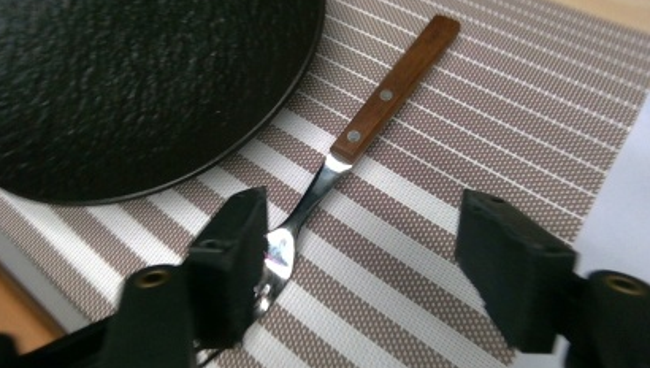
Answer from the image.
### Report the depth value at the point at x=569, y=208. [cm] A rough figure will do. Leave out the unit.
15

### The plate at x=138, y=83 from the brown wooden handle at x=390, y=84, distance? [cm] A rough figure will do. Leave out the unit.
14

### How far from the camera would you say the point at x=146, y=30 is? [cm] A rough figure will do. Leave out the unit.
20

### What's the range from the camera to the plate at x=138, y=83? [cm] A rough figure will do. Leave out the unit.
19

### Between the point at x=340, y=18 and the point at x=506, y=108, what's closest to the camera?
point at x=506, y=108

